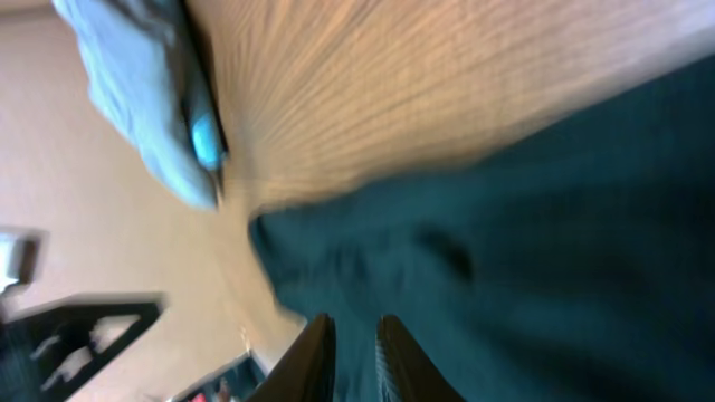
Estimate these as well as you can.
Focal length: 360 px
The way the black fabric seen at column 532, row 255 must go, vertically in the frame, to land at the cloth seen at column 140, row 60 is up.
In this picture, the cloth seen at column 140, row 60 is positioned, with respect to the black fabric seen at column 532, row 255, to the left.
the depth move for the cloth seen at column 140, row 60 to reach the black fabric seen at column 532, row 255, relative to the camera, is closer
